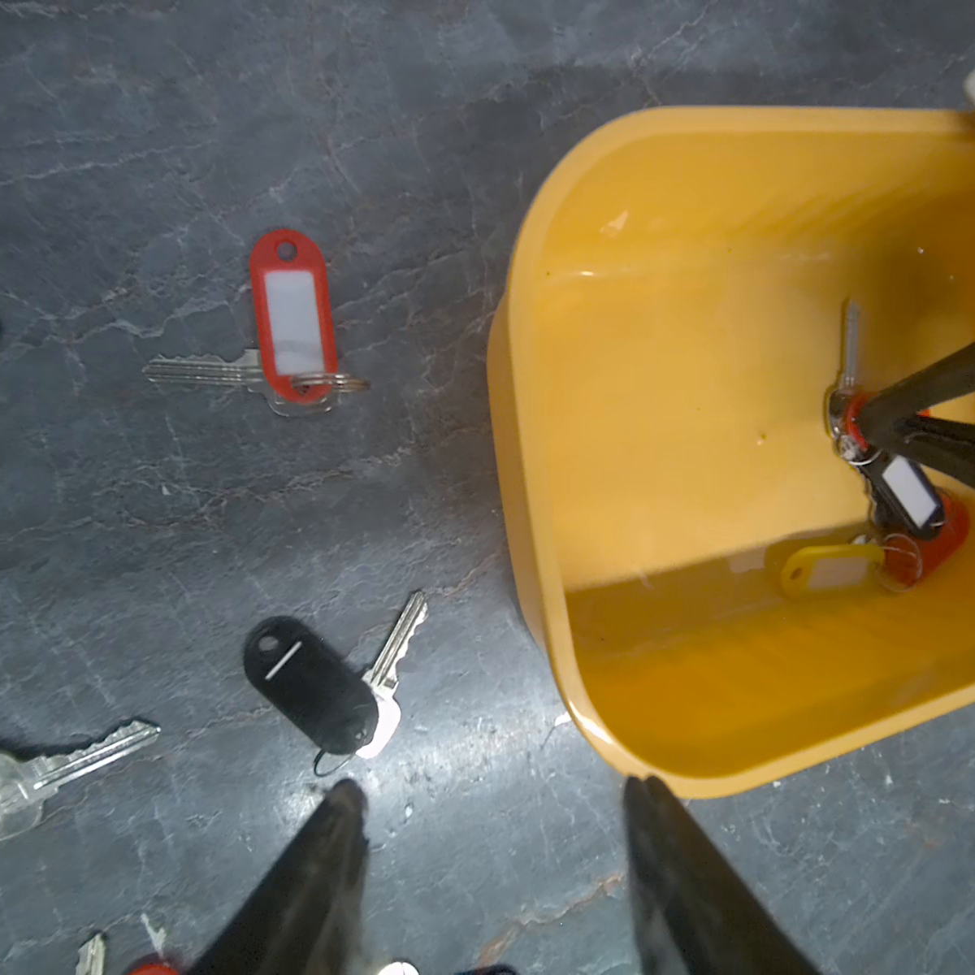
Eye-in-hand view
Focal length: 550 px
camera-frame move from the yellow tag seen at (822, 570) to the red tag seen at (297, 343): 0.195 meters to the left, 0.073 meters up and 0.055 meters back
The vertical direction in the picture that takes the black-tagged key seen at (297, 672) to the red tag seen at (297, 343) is up.
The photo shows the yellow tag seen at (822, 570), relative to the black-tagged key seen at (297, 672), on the right.
